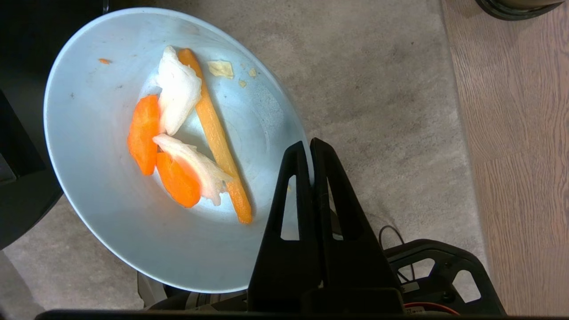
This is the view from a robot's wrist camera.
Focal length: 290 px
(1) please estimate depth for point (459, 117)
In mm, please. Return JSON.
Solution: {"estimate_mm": 700}
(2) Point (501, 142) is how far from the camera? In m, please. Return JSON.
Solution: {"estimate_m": 0.704}
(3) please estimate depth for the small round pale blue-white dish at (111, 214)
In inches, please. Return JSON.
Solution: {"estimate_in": 5.4}
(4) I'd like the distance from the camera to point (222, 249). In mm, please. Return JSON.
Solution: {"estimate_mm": 146}
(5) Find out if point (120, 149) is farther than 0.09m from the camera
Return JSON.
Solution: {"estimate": true}
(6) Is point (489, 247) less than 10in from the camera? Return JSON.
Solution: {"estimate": false}
